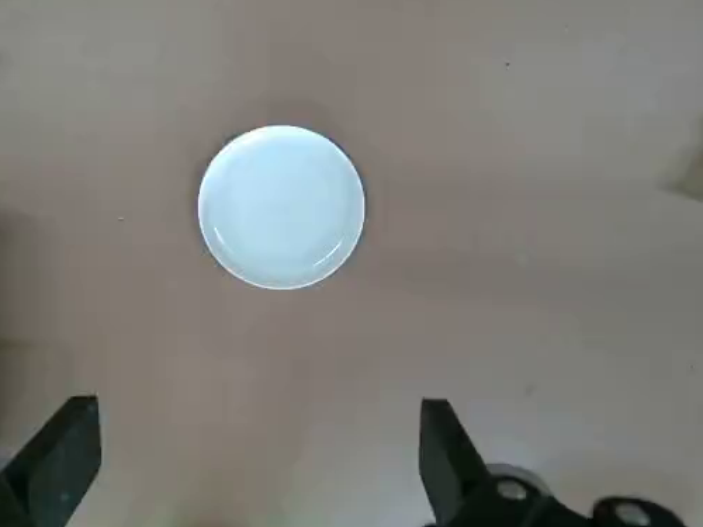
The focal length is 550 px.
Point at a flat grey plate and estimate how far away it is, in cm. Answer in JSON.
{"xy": [283, 207], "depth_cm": 61.8}
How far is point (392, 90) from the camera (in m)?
0.601
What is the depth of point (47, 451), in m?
0.111
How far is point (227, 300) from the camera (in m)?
0.653
